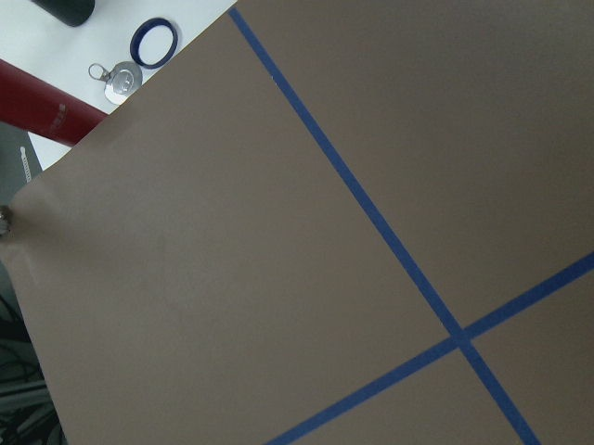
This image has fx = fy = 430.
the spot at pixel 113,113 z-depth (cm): 48.9
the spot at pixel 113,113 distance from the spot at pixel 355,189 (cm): 29.8
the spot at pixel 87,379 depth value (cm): 45.2
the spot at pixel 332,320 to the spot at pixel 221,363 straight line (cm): 11.6
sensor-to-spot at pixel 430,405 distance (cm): 33.2
